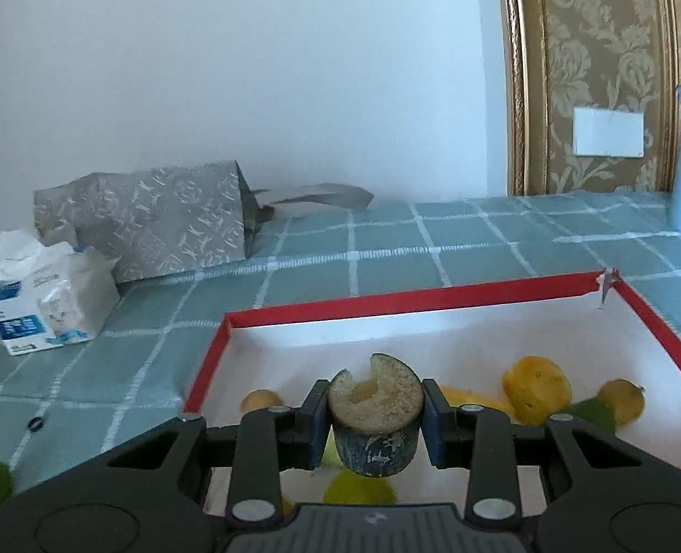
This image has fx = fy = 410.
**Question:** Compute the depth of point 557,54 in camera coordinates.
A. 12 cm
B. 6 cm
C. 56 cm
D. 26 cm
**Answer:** C.

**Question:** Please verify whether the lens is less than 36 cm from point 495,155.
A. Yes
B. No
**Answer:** B.

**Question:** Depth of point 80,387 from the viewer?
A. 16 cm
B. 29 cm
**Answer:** B.

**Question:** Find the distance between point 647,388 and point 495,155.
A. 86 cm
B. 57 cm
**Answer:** B.

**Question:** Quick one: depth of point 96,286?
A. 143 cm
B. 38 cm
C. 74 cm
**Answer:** B.

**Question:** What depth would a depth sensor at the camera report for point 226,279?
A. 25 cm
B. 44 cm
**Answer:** B.

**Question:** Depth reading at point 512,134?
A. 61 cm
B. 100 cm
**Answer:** A.

